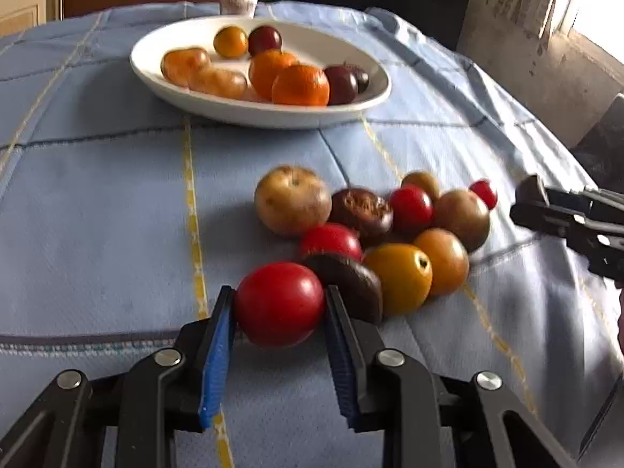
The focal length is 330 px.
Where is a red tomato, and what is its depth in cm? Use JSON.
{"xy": [281, 298], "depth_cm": 10.2}
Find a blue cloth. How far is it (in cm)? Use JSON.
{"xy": [55, 259], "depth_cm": 15.2}
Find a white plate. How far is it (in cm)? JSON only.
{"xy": [314, 47], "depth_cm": 37.2}
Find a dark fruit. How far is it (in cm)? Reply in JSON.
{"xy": [358, 286], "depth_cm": 13.0}
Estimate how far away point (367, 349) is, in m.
0.079
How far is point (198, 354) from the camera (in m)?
0.076
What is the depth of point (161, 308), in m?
0.147
